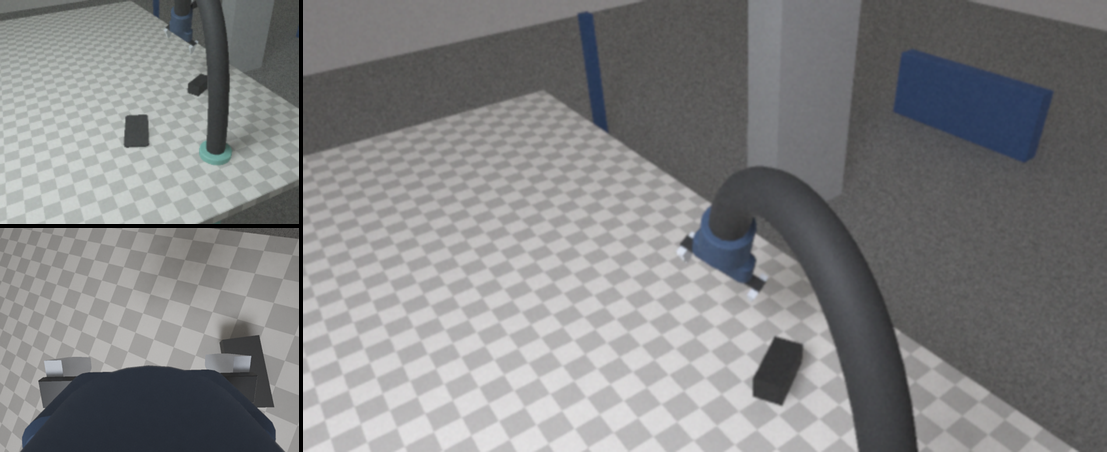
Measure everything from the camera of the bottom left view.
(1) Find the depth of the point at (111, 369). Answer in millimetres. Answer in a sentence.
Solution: Measured from the camera, the point at (111, 369) is 328 millimetres away.
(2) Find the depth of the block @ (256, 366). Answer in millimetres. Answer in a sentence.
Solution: Measured from the camera, the block @ (256, 366) is 219 millimetres away.
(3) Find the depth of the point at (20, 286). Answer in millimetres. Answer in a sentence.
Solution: Measured from the camera, the point at (20, 286) is 440 millimetres away.
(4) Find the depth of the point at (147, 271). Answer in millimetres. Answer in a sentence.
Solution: Measured from the camera, the point at (147, 271) is 331 millimetres away.
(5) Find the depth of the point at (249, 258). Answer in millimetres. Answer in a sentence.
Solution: Measured from the camera, the point at (249, 258) is 276 millimetres away.
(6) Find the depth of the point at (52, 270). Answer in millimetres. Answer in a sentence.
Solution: Measured from the camera, the point at (52, 270) is 411 millimetres away.
